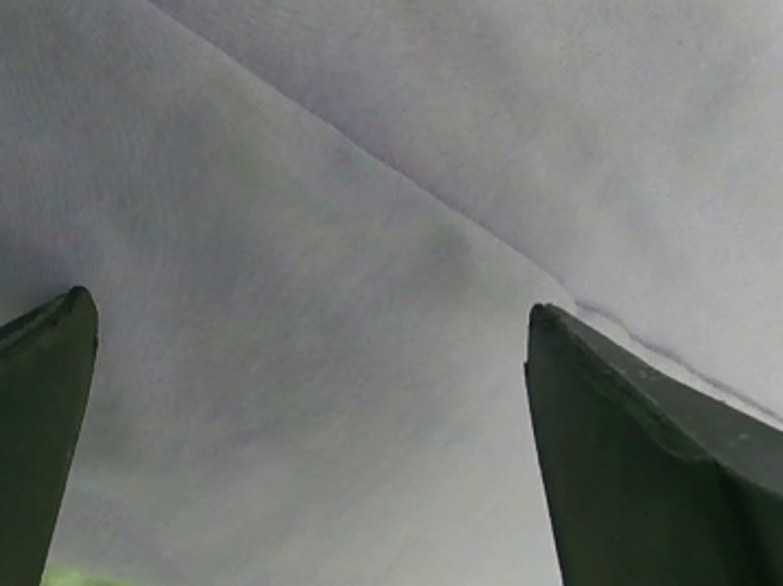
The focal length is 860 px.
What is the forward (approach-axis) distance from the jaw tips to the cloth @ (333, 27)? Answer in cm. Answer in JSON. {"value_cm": 4.3}
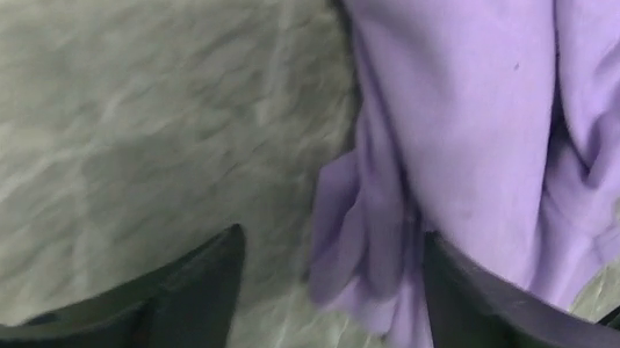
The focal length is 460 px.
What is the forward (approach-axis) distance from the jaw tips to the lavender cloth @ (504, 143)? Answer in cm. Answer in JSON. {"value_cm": 2.7}
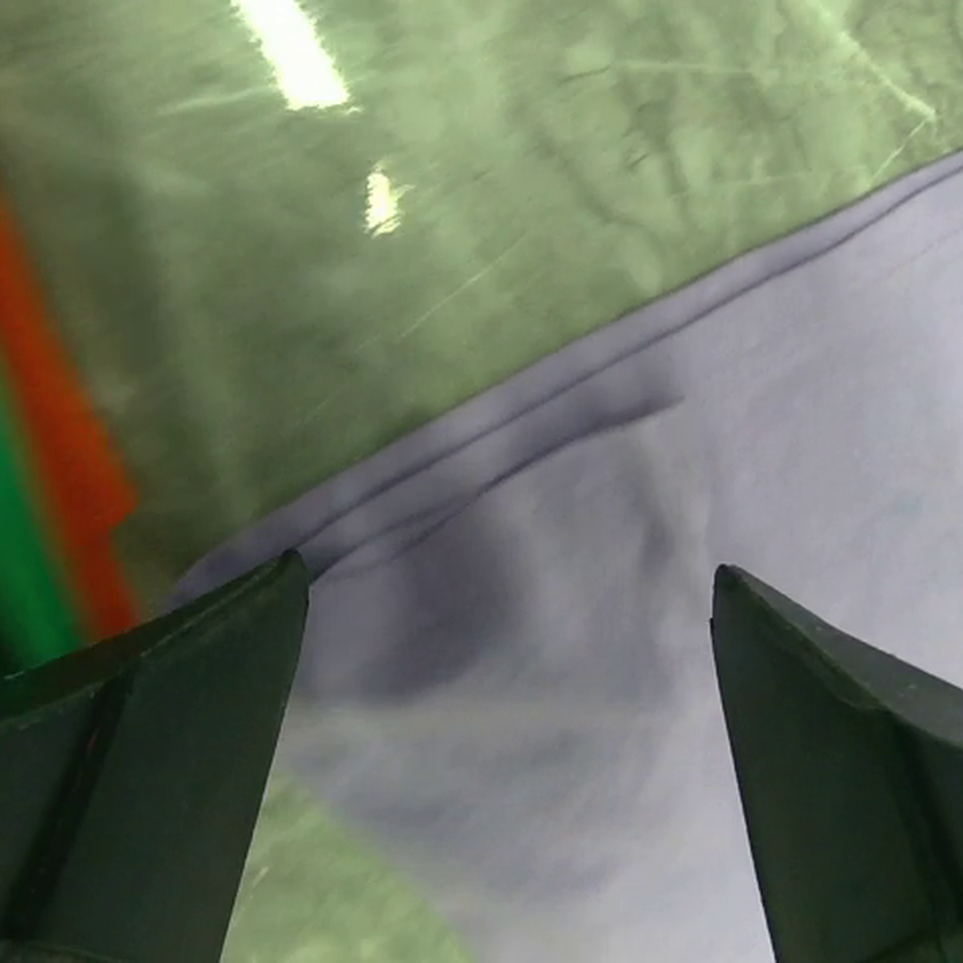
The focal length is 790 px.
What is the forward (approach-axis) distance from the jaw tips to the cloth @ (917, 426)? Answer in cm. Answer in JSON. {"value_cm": 6.2}
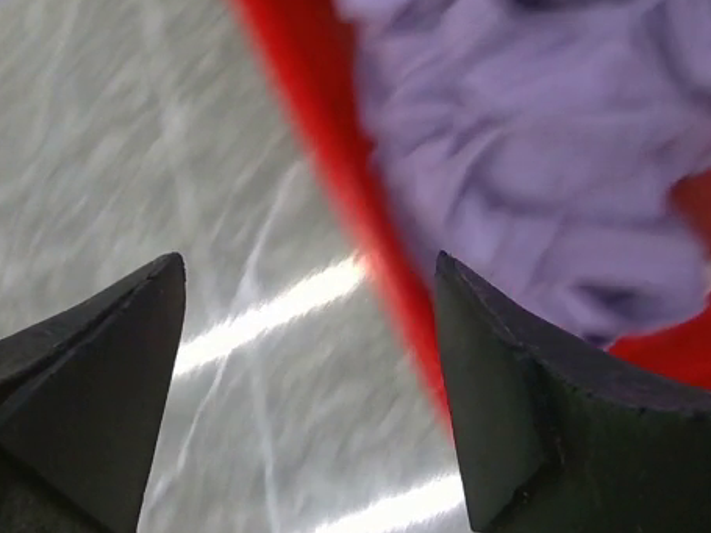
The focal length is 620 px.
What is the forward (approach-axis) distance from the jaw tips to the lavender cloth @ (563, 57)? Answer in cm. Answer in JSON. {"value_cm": 12.3}
